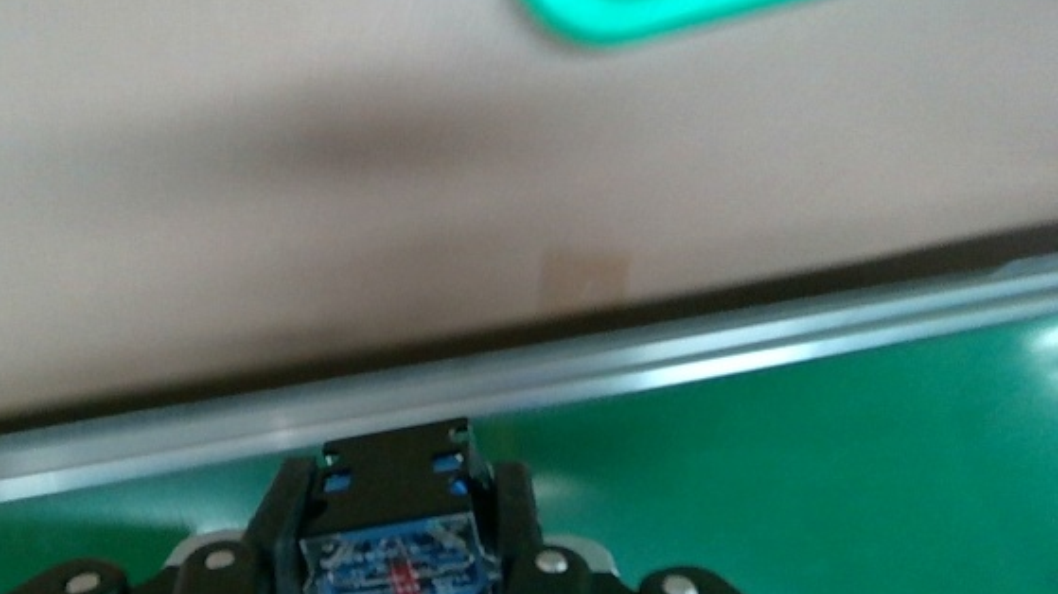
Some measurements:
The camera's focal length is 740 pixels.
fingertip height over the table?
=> approximately 9.3 centimeters
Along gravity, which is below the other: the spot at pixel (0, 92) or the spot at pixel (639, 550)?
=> the spot at pixel (0, 92)
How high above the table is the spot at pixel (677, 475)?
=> approximately 5.9 centimeters
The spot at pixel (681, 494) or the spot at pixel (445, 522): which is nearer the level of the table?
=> the spot at pixel (681, 494)
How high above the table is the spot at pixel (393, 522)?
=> approximately 12.4 centimeters
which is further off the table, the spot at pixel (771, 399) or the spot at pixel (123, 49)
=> the spot at pixel (771, 399)
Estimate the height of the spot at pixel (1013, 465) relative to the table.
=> approximately 5.9 centimeters
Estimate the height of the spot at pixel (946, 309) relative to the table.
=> approximately 6.1 centimeters
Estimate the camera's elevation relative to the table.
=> approximately 23.2 centimeters
